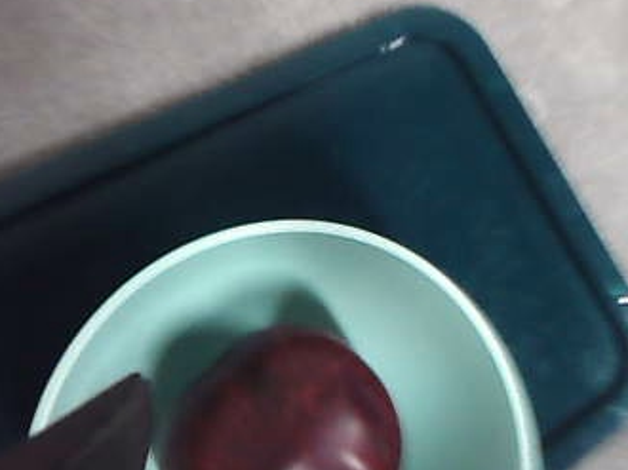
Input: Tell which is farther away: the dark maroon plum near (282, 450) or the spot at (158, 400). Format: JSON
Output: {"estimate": "spot at (158, 400)"}
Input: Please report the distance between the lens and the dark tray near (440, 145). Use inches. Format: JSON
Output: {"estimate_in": 11.8}
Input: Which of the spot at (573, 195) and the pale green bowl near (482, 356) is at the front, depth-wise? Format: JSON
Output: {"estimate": "pale green bowl near (482, 356)"}
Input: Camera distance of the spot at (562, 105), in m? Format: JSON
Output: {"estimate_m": 0.318}
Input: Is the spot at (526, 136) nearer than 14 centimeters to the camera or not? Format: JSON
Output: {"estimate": false}
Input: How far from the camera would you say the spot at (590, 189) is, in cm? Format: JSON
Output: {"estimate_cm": 31.3}
